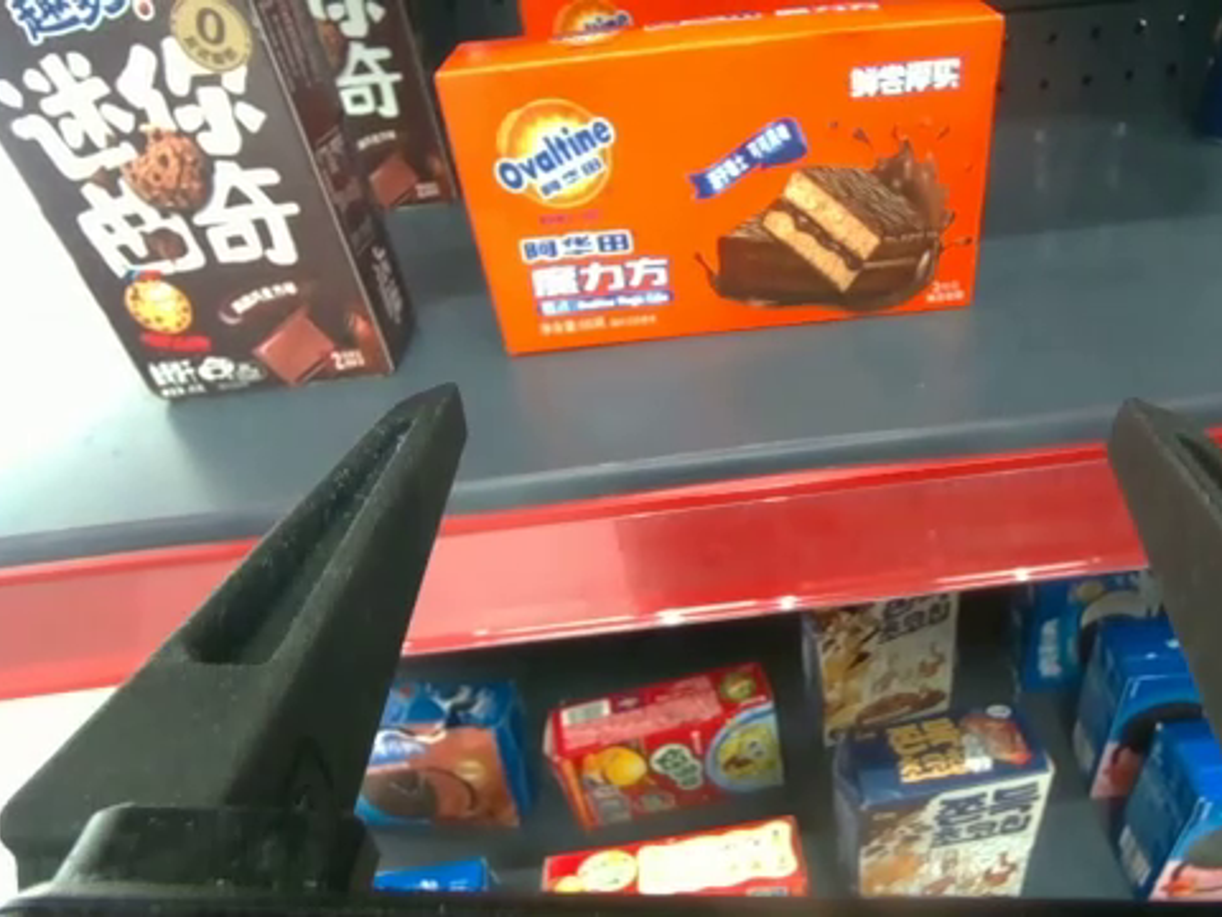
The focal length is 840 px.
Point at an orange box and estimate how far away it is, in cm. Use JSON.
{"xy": [724, 169], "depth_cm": 27.4}
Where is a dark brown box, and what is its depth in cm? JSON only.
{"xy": [156, 100], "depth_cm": 24.3}
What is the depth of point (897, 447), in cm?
25.7
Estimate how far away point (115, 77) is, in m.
0.24
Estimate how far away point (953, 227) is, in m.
0.29
